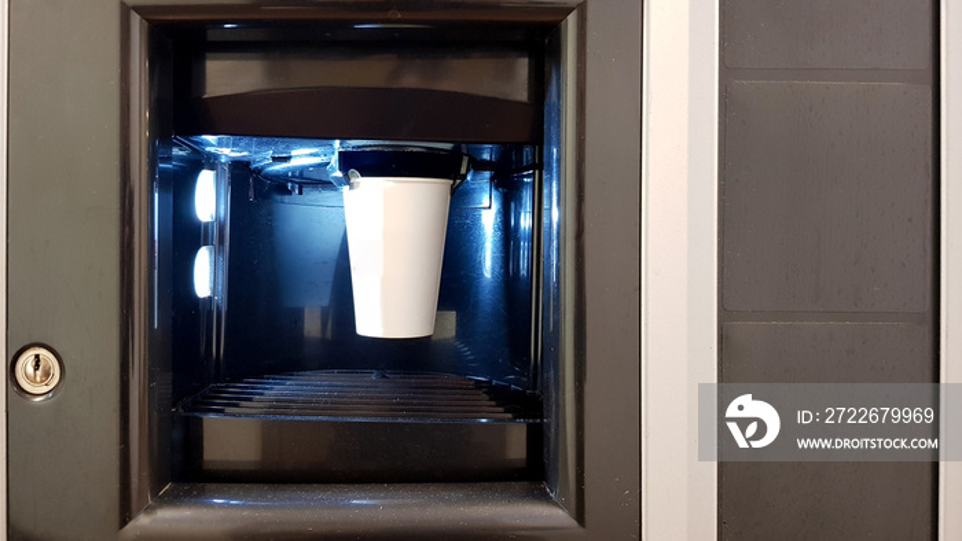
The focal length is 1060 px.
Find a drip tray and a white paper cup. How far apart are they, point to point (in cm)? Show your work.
Drip tray: at (359, 429), depth ≈ 58.7 cm
White paper cup: at (396, 253), depth ≈ 59.9 cm
Difference across the image ≈ 10.0 cm
Depth difference = 59.9 − 58.7 = 1.2 cm
Total distance = √(difference across the image² + depth difference²) = √(10.0² + 1.2²) = 10.1 cm
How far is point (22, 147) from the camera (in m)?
0.556
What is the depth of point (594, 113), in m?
0.562
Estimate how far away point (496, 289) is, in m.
0.653
